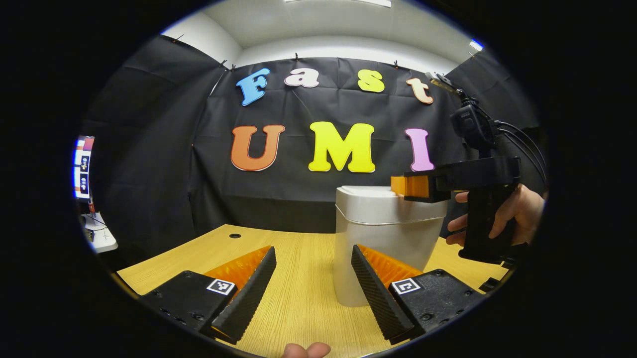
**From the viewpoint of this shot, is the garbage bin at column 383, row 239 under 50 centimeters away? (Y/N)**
Y

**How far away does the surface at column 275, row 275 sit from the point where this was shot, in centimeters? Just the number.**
34.3

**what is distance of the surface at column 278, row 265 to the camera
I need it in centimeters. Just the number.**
40.4

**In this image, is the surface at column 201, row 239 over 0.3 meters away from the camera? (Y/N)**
Y

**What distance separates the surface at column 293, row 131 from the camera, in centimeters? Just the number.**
77.3

